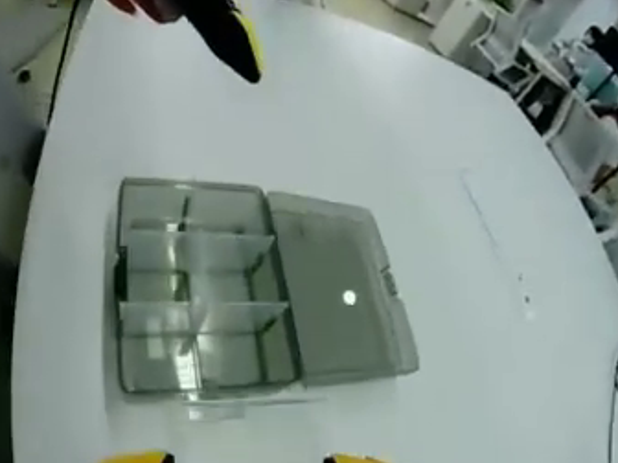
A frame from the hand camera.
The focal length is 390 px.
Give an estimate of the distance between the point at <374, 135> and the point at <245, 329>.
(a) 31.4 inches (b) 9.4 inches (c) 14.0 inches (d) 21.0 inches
(c)
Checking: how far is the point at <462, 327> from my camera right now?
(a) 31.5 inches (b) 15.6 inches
(b)
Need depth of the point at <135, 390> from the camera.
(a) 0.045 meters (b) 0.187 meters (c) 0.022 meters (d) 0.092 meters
(b)
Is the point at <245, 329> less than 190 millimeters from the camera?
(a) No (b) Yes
(a)
